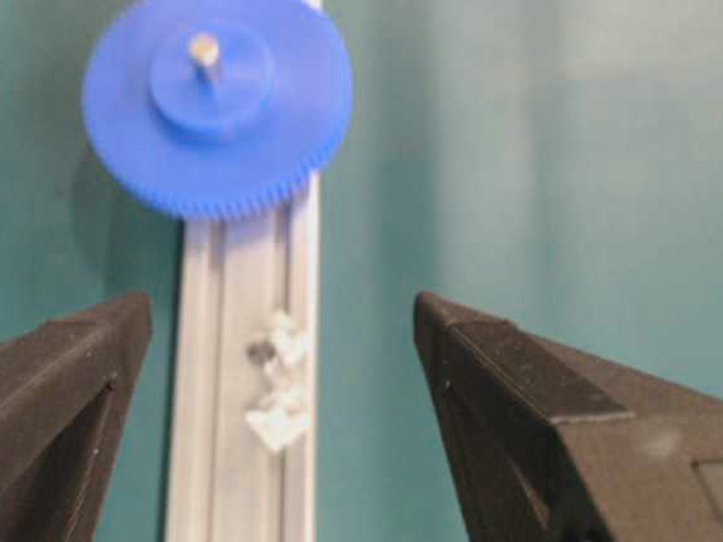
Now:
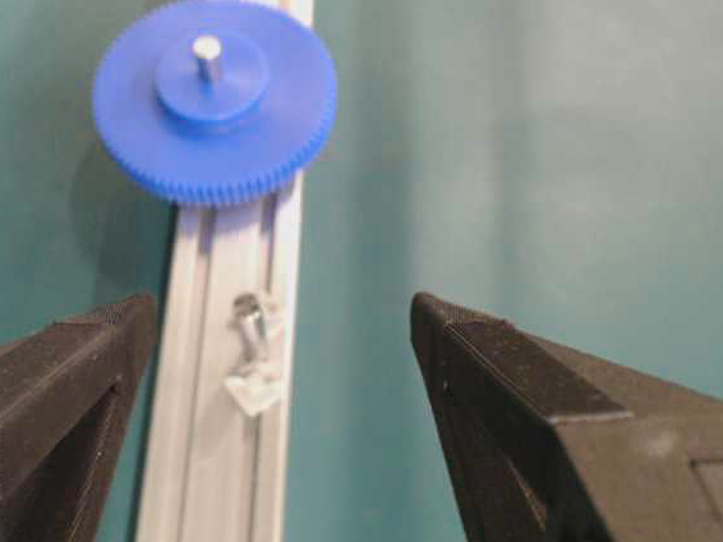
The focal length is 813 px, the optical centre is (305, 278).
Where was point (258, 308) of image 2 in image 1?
[275, 349]
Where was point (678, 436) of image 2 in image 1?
on the gripper
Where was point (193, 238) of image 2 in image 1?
[203, 254]
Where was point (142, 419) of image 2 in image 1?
[161, 452]
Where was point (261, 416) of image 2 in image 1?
[285, 449]
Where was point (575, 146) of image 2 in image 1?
[615, 119]
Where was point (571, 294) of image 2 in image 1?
[613, 294]
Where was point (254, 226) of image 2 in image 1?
[268, 239]
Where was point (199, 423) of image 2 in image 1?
[221, 459]
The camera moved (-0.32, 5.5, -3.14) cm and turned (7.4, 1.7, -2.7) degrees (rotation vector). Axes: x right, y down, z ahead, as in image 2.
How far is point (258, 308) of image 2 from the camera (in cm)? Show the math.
In image 1: (275, 349)
Lens distortion: small
Without the rotation = (275, 349) rotated by (-7.4, -1.7, 2.7) degrees = (244, 455)
Parallax in y = 455 - 308 = 147 px
Pixels from centre = 455 - 278 = 177 px
Depth = (focal length · move down - pixels from centre · move ahead) / parallax = (813 · 5.5 - 177 · (-3.14)) / 147 = (4471.5 - (-555.78)) / 147 = 5027.28 / 147 = 34.2 cm
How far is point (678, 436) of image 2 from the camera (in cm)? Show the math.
In image 1: it moves with the camera, so can't triangulate
Estimated depth ≈ 9.3 cm
